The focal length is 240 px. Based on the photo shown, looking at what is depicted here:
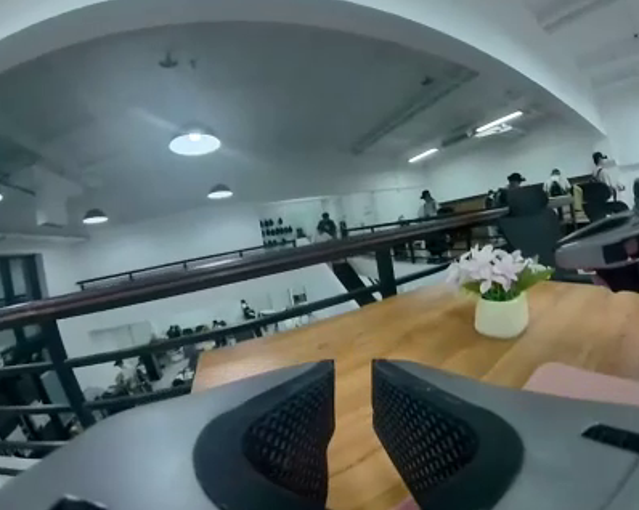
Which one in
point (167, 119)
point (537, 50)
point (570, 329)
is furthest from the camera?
point (167, 119)

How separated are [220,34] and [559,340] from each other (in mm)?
3584

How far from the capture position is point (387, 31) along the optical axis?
108.6 cm

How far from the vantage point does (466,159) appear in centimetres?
604.0

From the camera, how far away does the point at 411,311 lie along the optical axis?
2.117ft

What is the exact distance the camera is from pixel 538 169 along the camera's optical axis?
4.418 metres

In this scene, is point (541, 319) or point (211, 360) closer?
point (541, 319)

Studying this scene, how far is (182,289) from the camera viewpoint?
730mm

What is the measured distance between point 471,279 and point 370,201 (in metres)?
7.030

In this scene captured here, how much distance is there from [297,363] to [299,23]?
1.557 m

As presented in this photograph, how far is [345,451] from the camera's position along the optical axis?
25.3 cm

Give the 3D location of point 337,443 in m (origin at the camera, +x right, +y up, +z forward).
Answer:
(0.017, -0.242, 0.268)

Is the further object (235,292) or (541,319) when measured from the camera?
(235,292)

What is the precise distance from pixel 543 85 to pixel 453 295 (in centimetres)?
282.9

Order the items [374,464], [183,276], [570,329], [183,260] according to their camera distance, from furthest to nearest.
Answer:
[183,260]
[183,276]
[570,329]
[374,464]

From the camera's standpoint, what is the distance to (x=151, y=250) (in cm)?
587.1

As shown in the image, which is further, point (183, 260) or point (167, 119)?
point (183, 260)

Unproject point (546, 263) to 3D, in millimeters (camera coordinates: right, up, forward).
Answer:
(1124, -58, 907)

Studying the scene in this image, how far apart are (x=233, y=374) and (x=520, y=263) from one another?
638 millimetres

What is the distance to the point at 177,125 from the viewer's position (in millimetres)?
3748

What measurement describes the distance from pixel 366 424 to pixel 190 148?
289.0cm

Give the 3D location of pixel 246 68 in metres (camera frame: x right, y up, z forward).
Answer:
(-1.078, 2.557, 2.805)

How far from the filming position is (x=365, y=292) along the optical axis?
97.6cm
